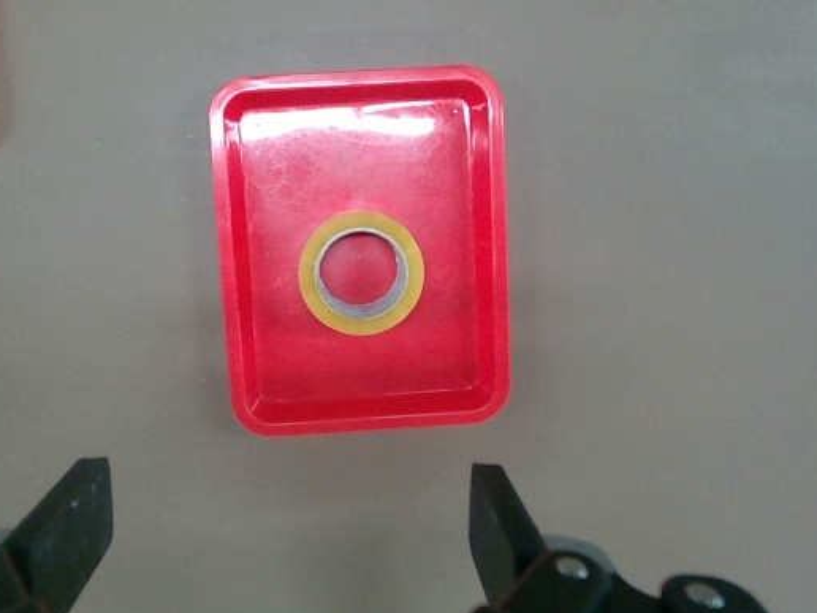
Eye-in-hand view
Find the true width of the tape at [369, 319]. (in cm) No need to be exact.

~11 centimetres.

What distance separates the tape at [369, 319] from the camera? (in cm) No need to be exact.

~55 centimetres.

